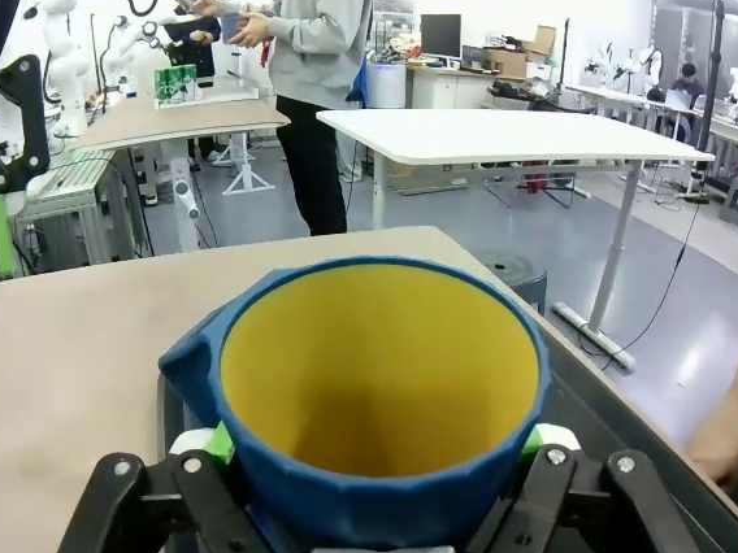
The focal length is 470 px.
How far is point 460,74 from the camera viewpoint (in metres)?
3.083

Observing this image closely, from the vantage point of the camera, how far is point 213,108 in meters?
1.405

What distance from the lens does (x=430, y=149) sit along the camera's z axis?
2.932 feet

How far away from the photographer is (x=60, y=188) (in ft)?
3.712

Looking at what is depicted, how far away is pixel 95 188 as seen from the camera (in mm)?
1158

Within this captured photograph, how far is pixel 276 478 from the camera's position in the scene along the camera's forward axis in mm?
84

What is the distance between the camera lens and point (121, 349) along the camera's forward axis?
0.316 m

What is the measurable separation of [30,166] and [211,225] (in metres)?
2.576

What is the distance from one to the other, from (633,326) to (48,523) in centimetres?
215.0

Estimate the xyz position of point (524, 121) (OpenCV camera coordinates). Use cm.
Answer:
(46.8, -47.0, 131.6)

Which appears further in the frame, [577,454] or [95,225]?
[95,225]

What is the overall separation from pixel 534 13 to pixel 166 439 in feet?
16.303

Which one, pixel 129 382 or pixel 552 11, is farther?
pixel 552 11

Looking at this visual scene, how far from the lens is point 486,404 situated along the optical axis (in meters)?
0.128

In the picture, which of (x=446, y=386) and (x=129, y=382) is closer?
(x=446, y=386)

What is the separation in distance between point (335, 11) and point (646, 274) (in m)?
2.118

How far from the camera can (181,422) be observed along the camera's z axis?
25.2cm

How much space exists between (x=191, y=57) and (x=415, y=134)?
2.801m

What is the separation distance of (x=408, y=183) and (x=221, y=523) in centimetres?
322.6

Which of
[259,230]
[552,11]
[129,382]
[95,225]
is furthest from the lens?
[552,11]

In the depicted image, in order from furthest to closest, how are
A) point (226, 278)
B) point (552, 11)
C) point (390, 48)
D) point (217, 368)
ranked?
1. point (552, 11)
2. point (390, 48)
3. point (226, 278)
4. point (217, 368)

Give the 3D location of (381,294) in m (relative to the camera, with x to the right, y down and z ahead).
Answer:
(0.004, 0.005, 0.137)

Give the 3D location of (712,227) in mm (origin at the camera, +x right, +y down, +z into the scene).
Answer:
(2767, -396, 3055)
